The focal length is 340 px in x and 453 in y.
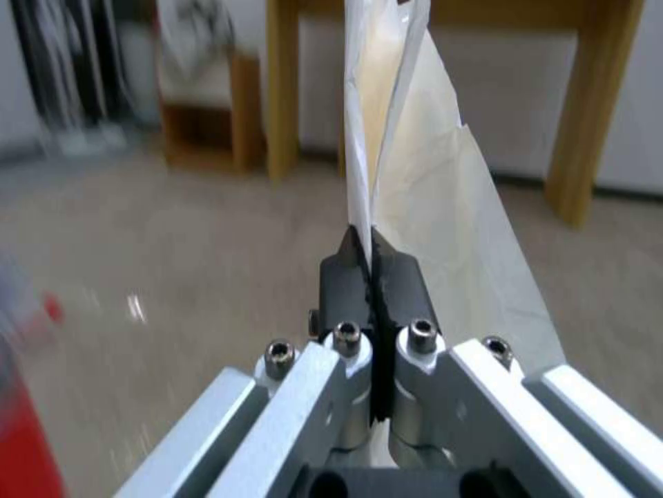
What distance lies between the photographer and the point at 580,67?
57.45 inches

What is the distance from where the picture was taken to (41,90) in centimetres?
198.3

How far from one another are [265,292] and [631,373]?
896 millimetres

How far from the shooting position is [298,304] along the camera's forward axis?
2.999 feet

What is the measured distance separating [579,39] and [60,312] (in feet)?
6.720

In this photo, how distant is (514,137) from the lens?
1.753m

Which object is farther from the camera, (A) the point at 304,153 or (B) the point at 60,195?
(A) the point at 304,153

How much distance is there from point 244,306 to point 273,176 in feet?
2.732

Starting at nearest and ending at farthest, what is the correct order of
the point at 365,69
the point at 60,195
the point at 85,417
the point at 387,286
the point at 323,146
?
the point at 387,286
the point at 365,69
the point at 85,417
the point at 60,195
the point at 323,146

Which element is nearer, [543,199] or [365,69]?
[365,69]

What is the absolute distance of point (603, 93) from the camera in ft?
4.175

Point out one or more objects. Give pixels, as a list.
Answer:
- paper bag [421,187]

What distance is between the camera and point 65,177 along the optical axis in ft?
5.311

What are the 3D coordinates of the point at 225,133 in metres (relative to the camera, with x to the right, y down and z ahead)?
(-0.573, -0.465, 1.764)

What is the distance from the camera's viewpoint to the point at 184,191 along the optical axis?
1.544m

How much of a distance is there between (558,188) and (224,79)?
157.0 cm

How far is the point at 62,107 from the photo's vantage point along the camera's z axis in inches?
81.02

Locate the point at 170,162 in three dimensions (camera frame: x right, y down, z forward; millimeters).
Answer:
(-844, -345, 1729)
